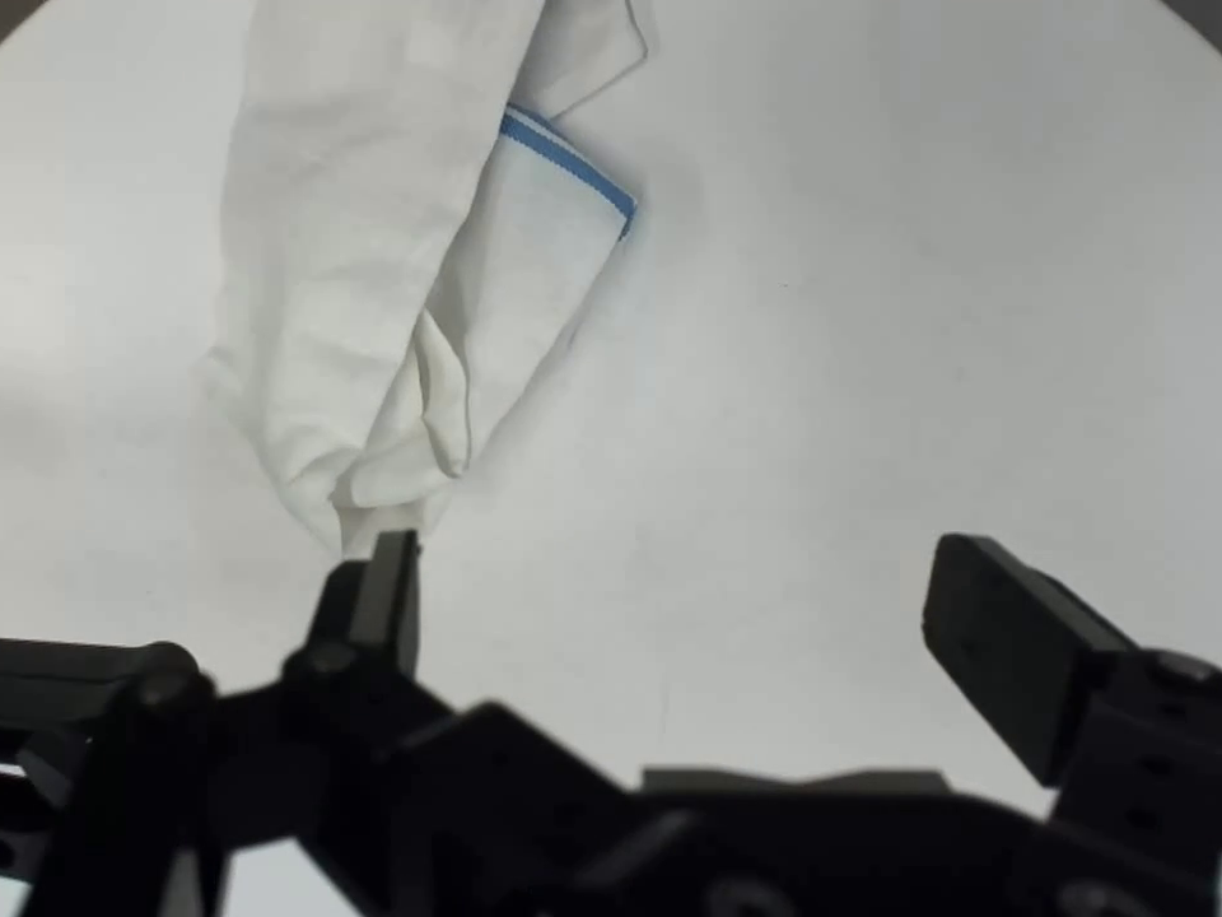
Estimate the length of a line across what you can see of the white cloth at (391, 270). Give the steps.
Real size ≈ 18.4 cm
Edge pixels: (224, 260), (590, 284)
Size in pixels = √((590 − 224)² + (284 − 260)²) = 367 px
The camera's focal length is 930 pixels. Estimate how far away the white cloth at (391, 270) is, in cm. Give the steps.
Depth = focal length × real size / size in pixels = 930 × 18.4 / 367 = 46.6 cm
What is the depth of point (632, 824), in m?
0.08
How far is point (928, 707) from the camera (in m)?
0.48
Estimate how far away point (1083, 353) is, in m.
0.42
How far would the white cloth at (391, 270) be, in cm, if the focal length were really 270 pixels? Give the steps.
Depth = focal length × real size / size in pixels = 270 × 18.4 / 367 = 13.5 cm
